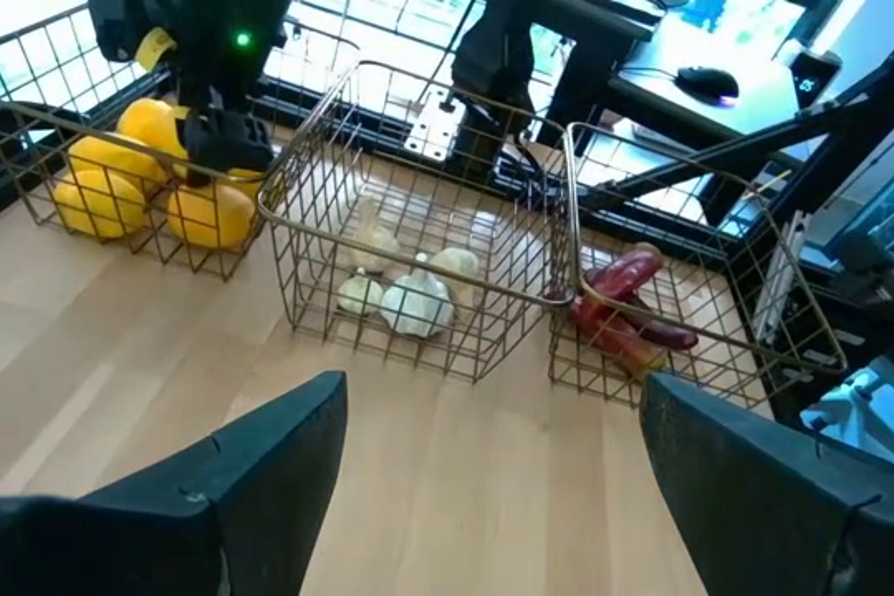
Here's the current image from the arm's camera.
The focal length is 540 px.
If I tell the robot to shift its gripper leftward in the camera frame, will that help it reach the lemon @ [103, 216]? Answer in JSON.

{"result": "yes"}

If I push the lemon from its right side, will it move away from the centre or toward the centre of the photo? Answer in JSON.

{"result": "away from the centre"}

